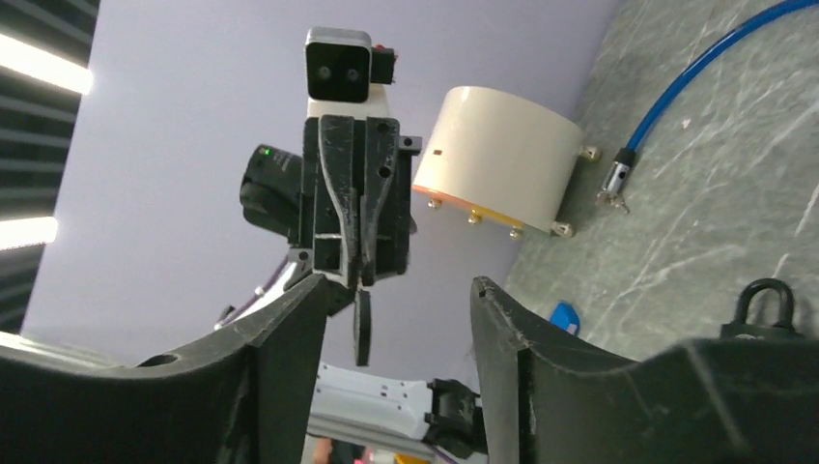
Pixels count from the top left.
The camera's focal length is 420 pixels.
Input: sideways offset the black padlock at 766,284 vs gripper
Options: right by 276 mm | left by 276 mm
Output: right by 276 mm
Input: Is the black padlock at 766,284 beyond where the jaws end up after a 200 mm advance along their pointing direction?
Options: No | Yes
Output: No
